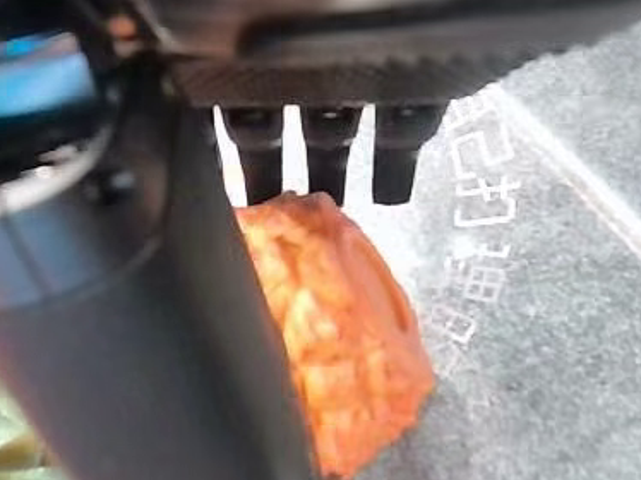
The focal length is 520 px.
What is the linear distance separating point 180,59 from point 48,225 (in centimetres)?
2.2

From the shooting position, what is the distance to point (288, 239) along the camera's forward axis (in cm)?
12.1

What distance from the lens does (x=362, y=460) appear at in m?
0.112

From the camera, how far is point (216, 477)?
6.2cm

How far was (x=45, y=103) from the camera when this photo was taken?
0.046 meters

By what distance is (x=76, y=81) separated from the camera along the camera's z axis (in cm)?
4.6

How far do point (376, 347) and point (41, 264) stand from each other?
0.086 m

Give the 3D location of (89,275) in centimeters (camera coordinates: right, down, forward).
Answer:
(-2.1, 0.3, 4.5)

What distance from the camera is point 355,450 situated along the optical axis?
11.1cm

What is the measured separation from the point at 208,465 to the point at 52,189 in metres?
0.037

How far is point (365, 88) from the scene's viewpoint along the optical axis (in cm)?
6.8

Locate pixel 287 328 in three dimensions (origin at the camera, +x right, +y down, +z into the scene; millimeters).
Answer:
(-8, 19, 112)

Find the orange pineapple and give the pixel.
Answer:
(331, 338)

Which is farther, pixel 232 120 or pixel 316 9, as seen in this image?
pixel 232 120

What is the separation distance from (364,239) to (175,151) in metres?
0.081

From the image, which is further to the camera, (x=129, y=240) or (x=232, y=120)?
(x=232, y=120)

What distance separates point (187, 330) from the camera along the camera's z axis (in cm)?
5.3
